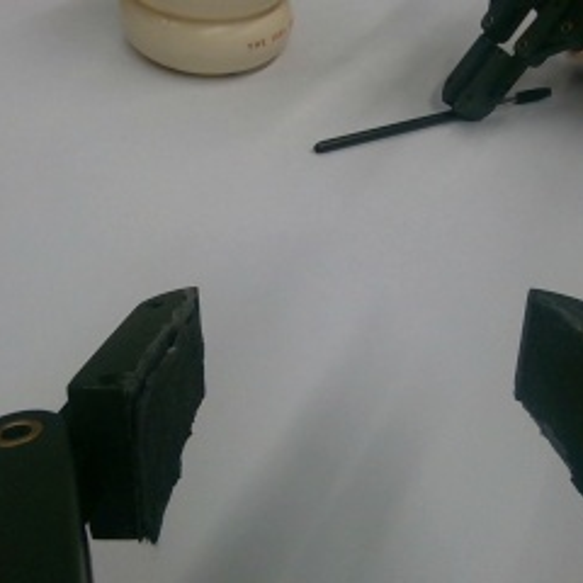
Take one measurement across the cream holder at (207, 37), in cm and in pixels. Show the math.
Actual size: about 8.9 cm
Opposite edges: (127, 37), (285, 37)
Size in pixels = 285 - 127 = 158 px
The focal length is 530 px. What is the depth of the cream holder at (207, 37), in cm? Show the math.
Depth = focal length * actual size / size in pixels = 530 * 8.9 / 158 = 29.9 cm
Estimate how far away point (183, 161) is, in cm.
26.1
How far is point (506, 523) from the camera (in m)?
0.176
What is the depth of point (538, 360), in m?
0.096
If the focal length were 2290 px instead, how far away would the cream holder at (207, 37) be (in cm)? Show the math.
Depth = focal length * actual size / size in pixels = 2290 * 8.9 / 158 = 129.0 cm
